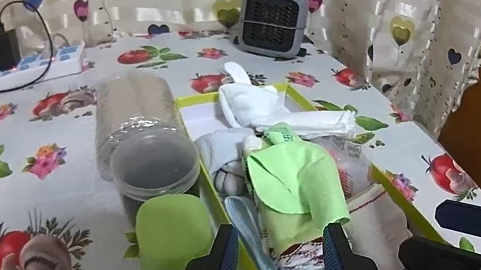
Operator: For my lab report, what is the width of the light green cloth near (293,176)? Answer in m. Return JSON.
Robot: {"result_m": 0.056}
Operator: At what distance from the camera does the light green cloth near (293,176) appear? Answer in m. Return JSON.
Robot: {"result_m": 0.207}
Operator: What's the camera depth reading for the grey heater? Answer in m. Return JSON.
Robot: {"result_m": 0.482}
